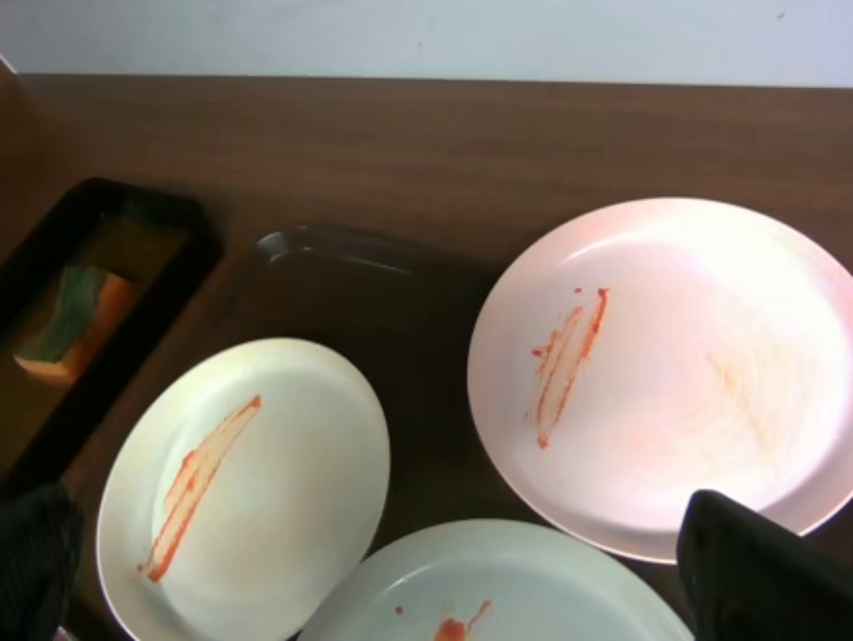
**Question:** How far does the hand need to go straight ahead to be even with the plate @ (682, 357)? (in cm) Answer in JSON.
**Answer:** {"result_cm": 20.7}

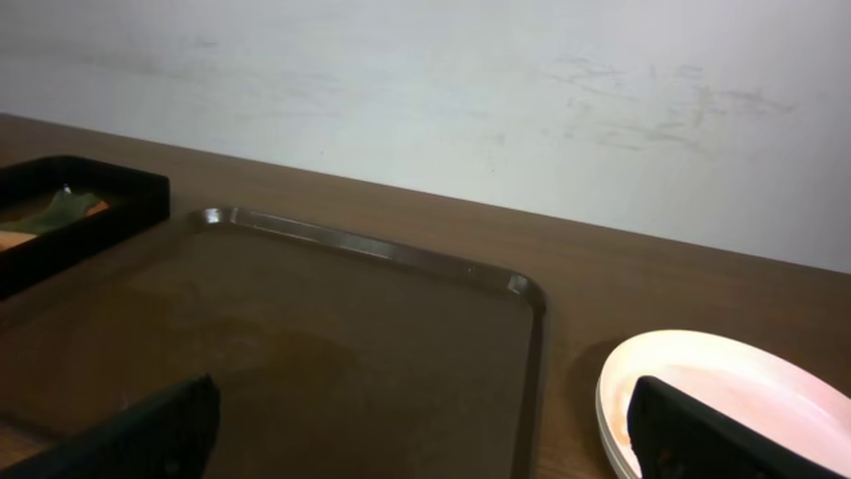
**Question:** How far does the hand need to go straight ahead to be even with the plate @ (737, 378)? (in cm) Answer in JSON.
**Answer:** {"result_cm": 18.9}

